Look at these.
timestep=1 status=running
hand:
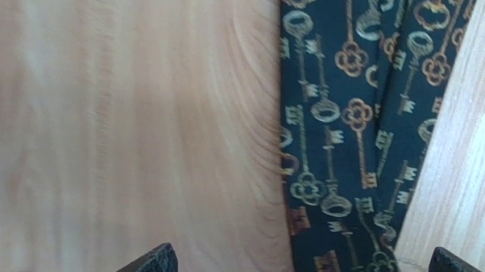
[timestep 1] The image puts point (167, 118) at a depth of 7.3 inches.
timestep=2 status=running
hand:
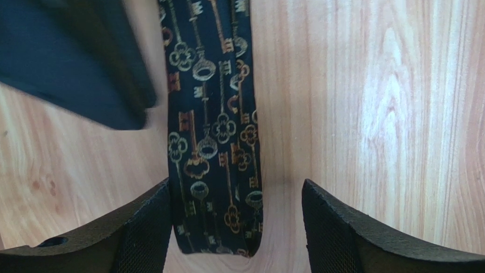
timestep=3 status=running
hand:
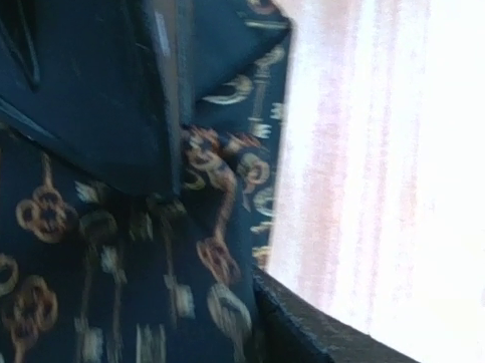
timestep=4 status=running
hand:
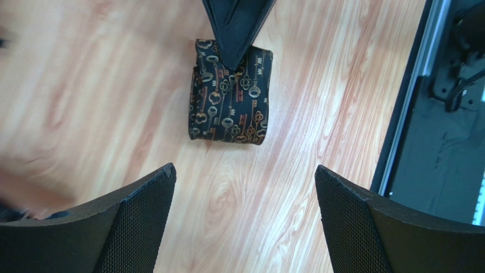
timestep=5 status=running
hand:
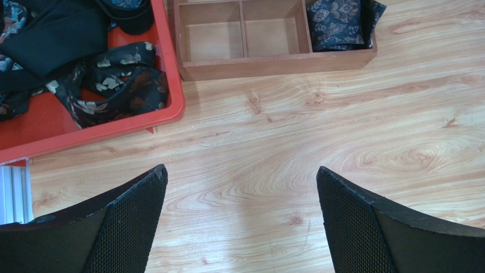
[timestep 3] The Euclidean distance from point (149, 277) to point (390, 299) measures 3.2 inches.
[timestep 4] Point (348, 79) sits 11.9 inches from the camera.
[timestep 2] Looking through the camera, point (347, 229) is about 3.4 inches away.
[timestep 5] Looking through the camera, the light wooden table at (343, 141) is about 14.3 inches away.
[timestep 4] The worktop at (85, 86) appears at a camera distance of 10.2 inches.
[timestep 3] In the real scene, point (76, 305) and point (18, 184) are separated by 0.9 inches, point to point.
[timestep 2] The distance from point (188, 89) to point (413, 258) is 4.2 inches.
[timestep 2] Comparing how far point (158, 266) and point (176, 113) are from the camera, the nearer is point (158, 266).
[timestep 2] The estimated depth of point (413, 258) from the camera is 2.4 inches.
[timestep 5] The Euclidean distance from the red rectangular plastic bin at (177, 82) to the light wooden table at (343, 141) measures 9.4 inches.
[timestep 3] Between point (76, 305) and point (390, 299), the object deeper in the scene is point (390, 299).
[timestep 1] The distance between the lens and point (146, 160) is 7.5 inches.
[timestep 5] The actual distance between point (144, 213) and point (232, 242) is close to 10.0 inches.
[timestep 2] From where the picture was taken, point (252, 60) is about 5.6 inches away.
